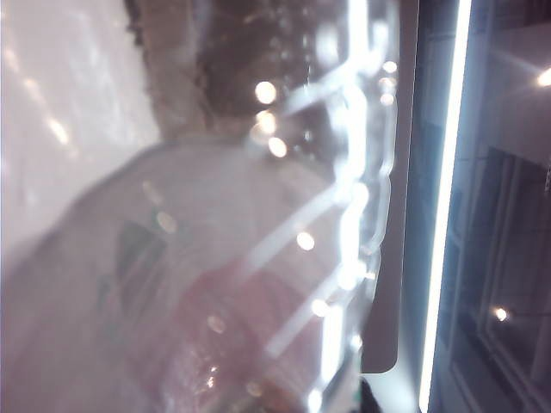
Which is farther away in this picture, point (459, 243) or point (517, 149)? point (459, 243)
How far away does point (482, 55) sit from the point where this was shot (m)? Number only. 3.07
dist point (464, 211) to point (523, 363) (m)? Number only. 1.29
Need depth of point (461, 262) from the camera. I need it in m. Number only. 3.51
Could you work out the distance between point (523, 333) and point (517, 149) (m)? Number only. 1.49
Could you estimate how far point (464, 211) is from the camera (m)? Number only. 3.39
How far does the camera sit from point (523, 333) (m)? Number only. 3.16
